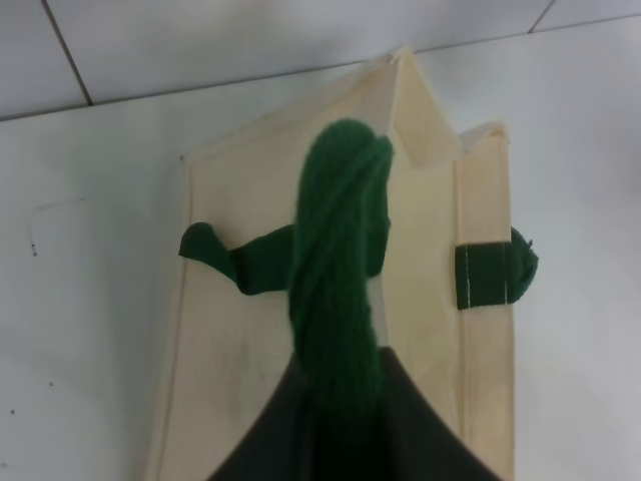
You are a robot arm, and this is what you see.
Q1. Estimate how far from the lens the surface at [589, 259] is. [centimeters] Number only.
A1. 44.9

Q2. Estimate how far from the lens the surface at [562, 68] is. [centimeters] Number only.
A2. 48.0

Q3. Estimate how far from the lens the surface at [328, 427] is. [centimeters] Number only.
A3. 9.4

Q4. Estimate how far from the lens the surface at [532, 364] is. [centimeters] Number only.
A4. 41.8

